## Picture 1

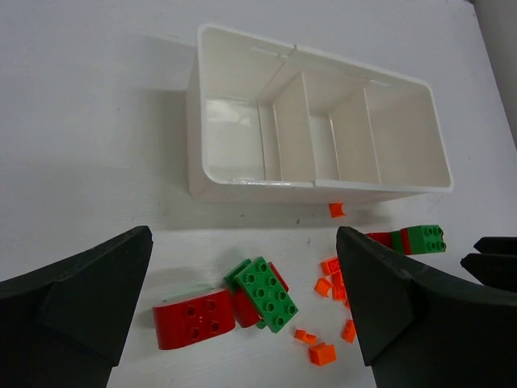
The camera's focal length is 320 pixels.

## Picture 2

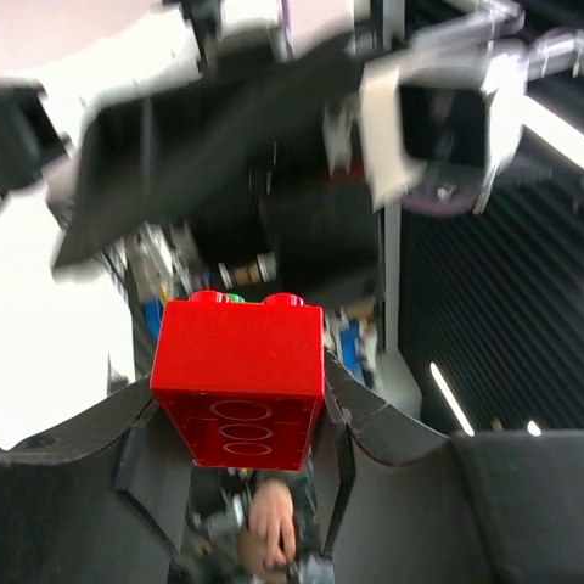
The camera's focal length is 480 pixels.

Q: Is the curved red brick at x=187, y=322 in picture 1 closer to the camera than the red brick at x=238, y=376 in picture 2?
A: no
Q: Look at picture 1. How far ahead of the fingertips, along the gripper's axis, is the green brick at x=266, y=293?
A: 3.3 cm
